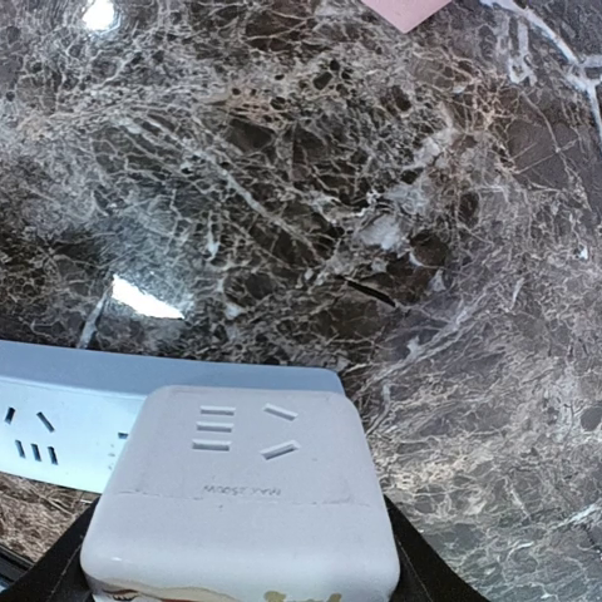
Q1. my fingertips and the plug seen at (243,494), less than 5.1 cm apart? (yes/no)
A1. Yes

